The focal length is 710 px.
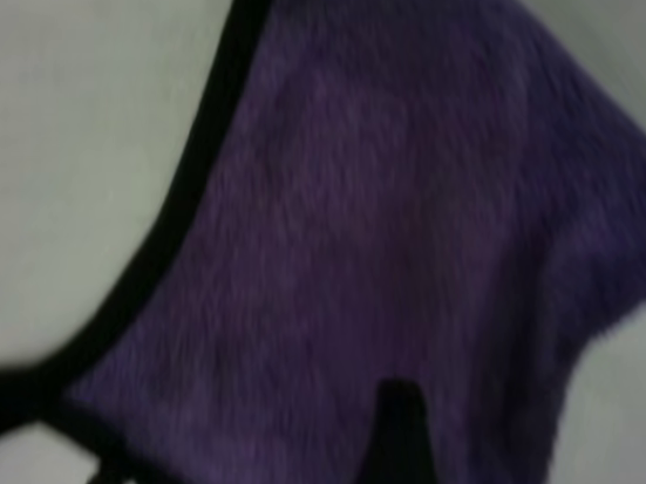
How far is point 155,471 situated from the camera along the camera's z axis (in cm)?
17.4

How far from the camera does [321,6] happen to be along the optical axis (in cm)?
15.3

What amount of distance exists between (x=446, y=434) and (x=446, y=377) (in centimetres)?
1.4

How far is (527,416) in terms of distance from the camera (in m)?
0.169

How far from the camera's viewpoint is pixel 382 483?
9.1cm

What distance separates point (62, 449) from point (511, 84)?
5.35 inches

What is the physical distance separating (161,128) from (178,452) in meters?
0.077

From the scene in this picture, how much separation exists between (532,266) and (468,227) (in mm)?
17

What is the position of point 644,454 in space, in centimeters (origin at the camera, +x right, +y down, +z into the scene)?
(7.8, 5.1, 17.6)

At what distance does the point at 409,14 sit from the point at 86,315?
0.101 meters

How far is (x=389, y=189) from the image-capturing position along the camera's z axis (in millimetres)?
160

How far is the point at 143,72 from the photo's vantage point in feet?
0.520

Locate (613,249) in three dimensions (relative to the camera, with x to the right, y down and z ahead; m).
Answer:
(0.064, 0.002, 0.159)

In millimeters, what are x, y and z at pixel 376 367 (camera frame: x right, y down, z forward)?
(13, 29, 167)

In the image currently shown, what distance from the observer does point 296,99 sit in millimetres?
157

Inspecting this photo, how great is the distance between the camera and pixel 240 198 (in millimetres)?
160

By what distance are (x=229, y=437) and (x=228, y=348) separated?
0.022 m

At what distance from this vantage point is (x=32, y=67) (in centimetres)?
15.8
